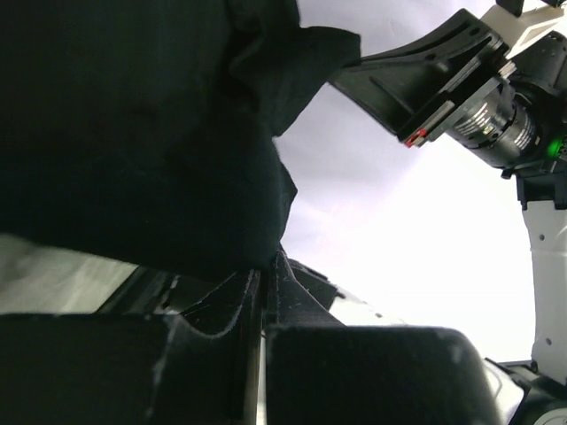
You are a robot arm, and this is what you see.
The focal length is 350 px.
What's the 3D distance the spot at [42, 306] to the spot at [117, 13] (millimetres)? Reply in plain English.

It comes to 118 millimeters.

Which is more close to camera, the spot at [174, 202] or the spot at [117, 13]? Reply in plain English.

It looks like the spot at [117, 13] is nearer.

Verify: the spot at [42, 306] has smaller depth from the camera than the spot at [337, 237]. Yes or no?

yes

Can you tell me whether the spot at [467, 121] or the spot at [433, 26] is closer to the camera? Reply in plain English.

The spot at [467, 121] is in front.

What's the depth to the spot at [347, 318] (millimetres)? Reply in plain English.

Around 299 millimeters.

